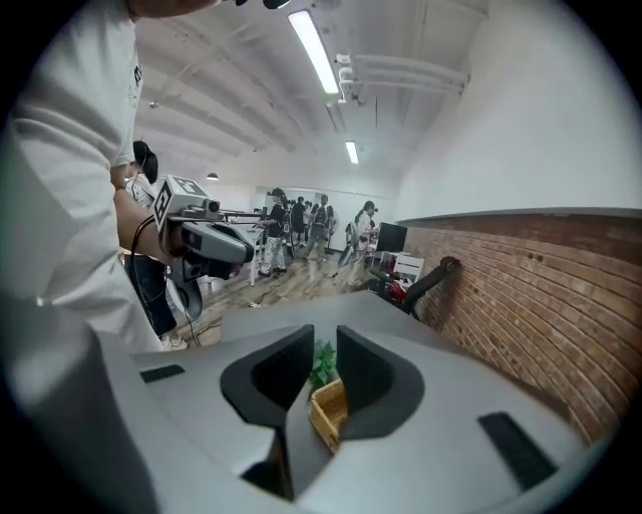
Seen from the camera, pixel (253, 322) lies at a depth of fifty-one centimetres.
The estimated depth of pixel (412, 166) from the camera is two hundred ninety-three centimetres.
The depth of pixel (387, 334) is fifty-four centimetres.
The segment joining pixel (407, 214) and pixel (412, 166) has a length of one hundred nineteen centimetres.
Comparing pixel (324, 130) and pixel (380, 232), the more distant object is pixel (324, 130).
